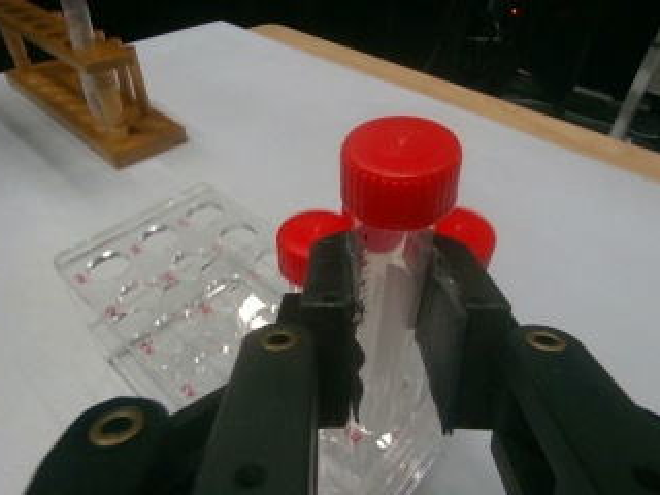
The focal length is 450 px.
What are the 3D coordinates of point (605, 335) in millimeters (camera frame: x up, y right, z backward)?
(-49, 155, -247)

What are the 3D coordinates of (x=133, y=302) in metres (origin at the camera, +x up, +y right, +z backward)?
(-0.021, -0.075, -0.172)

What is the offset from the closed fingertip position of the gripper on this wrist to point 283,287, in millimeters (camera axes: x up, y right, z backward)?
(-10, -30, -67)

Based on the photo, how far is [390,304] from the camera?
8.2cm

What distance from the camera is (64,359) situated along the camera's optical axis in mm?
234

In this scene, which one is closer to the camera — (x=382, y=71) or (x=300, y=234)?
(x=300, y=234)

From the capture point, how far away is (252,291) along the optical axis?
0.581ft

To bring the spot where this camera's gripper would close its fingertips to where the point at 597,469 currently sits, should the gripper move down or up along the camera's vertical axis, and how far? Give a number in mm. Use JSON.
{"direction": "down", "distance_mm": 16}

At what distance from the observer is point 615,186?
1.169ft

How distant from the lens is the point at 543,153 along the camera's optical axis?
1.293 ft

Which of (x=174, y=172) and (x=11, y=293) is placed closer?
(x=11, y=293)

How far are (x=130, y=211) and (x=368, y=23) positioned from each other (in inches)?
62.24

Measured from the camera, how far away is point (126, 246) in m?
0.193

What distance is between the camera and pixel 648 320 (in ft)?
0.833

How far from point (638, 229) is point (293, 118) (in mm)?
307

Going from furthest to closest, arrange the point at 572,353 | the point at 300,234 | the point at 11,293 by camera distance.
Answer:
the point at 11,293
the point at 300,234
the point at 572,353

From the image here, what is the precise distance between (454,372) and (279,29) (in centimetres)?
73.7

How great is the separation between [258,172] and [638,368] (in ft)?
0.945

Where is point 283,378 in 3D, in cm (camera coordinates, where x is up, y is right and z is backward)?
(-1.8, -0.6, -6.2)

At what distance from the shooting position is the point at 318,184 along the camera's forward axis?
355 mm

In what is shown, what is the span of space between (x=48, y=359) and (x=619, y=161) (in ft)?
1.597

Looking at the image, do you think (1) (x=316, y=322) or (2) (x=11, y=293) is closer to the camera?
(1) (x=316, y=322)

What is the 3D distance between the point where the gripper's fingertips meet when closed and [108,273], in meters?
0.123

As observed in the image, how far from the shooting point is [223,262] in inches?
7.41

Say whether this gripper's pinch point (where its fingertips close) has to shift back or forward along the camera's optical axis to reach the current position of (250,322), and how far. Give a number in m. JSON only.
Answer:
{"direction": "forward", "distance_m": 0.054}

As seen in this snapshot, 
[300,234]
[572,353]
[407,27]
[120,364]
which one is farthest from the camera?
[407,27]

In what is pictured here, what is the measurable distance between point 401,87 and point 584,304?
0.324 metres
